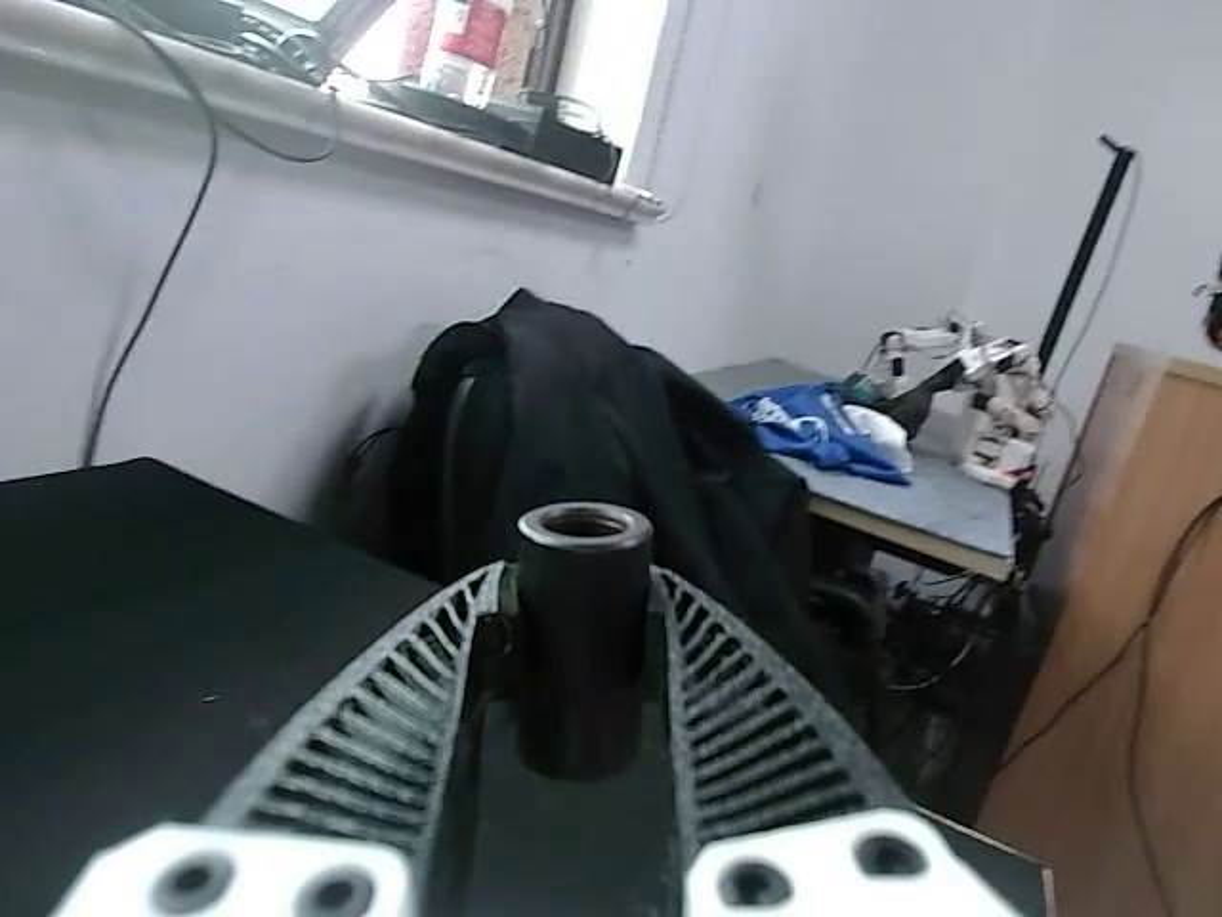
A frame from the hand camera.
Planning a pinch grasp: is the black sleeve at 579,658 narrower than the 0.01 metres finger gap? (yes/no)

no

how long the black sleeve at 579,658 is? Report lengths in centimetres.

That's around 4.3 centimetres.

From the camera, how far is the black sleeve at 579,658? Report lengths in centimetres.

The camera is 12.8 centimetres from the black sleeve at 579,658.

